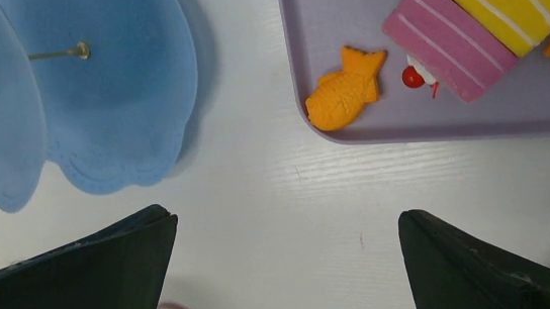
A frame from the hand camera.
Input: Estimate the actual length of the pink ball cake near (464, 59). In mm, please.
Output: 64
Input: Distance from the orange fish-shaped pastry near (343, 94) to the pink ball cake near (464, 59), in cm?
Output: 7.4
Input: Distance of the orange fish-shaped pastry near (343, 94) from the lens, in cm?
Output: 25.1
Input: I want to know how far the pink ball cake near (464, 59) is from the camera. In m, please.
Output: 0.205
